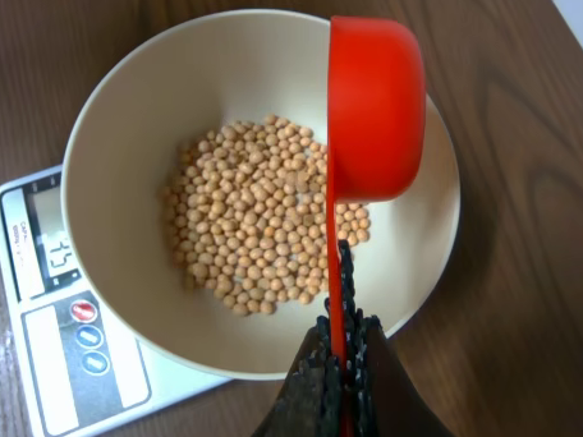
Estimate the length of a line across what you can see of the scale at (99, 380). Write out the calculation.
Actual span: about 15.2 cm
Opposite edges: (36, 174), (134, 418)
Apparent span = sqrt((134 - 36)^2 + (418 - 174)^2) = 263 px
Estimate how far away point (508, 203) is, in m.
0.307
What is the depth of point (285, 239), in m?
0.227
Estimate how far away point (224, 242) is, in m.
0.222
